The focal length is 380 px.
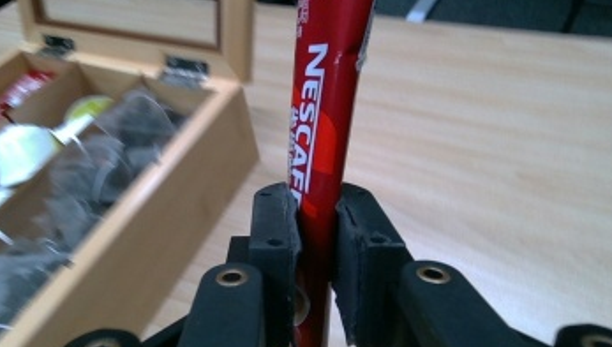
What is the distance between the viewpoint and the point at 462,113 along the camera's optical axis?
0.327m

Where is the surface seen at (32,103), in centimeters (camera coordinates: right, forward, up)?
(-20.1, 26.8, 5.2)

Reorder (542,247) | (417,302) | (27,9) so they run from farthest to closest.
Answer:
1. (27,9)
2. (542,247)
3. (417,302)

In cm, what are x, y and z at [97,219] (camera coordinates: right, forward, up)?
(-12.1, 21.4, -2.7)

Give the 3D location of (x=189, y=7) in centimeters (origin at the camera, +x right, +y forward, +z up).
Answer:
(-15.4, 50.1, 21.8)

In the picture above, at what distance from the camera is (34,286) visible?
0.597 feet

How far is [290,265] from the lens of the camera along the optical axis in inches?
2.85

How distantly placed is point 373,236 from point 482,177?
23.5 cm

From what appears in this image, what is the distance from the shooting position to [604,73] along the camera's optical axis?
347 millimetres

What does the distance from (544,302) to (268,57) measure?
0.319 m

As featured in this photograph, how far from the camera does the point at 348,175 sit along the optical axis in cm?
29.2

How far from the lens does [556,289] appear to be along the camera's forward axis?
8.85 inches

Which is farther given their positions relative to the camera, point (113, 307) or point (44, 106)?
point (44, 106)

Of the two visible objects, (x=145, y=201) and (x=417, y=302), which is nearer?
(x=417, y=302)

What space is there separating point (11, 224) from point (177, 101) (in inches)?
5.06

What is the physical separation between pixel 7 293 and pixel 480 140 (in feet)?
1.054

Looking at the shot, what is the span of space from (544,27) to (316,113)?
1.809 meters

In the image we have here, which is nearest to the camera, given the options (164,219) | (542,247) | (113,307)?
(113,307)

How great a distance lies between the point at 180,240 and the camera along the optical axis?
234 millimetres

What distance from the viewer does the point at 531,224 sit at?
0.254m

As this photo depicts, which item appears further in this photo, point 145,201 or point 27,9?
point 27,9

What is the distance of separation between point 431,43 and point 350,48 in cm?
35.7

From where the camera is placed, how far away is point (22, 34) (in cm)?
50.0
